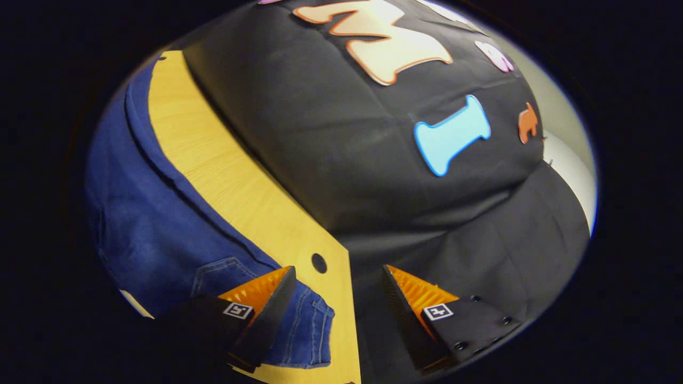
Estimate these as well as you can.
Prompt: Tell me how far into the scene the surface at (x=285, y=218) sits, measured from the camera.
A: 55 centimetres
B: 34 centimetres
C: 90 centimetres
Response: B

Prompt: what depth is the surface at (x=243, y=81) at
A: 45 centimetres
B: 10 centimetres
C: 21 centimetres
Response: C

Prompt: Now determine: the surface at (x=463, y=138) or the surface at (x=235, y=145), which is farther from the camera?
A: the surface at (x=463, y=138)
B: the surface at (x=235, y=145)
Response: A

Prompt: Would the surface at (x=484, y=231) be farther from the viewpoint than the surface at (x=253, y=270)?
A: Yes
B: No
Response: A

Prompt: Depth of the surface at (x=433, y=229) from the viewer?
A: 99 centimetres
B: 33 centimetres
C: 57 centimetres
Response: C

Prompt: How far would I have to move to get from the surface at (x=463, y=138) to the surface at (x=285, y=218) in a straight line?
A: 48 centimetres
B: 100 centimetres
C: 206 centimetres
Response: A

